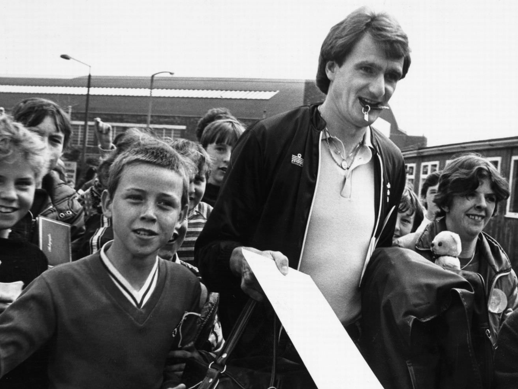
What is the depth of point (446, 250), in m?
2.54
